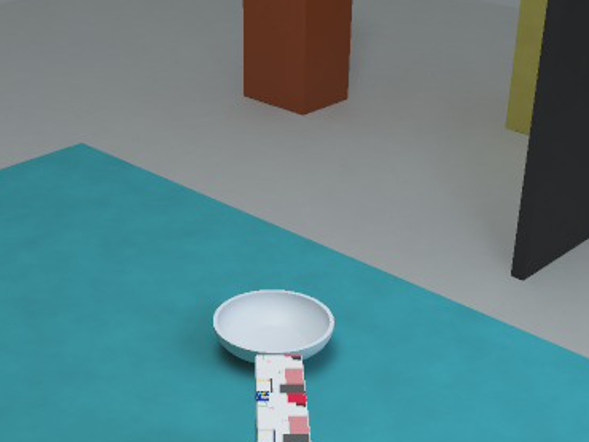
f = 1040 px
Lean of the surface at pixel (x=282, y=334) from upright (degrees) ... 89
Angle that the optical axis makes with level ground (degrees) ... 26
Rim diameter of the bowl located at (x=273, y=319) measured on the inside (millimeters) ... 123
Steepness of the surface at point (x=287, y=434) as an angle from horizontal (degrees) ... 0
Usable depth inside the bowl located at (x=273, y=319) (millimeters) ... 31
